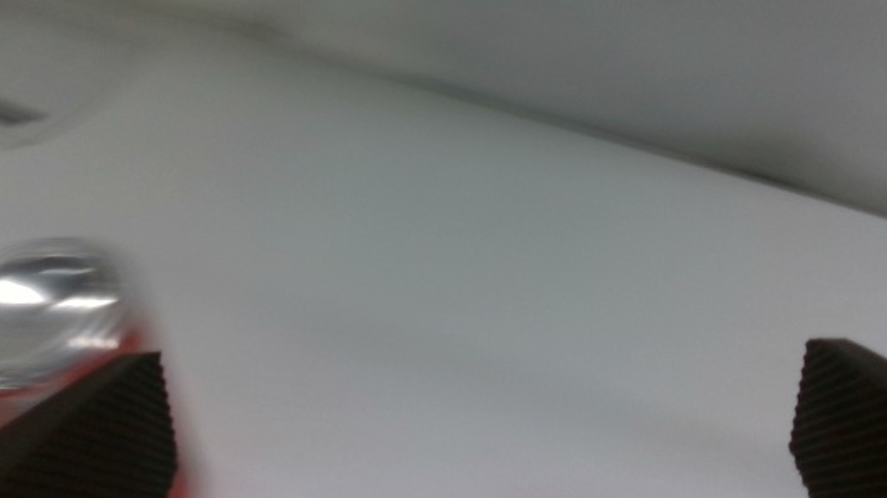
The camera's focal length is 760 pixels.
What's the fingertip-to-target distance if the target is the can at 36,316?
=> Around 0.173 m, I'd say.
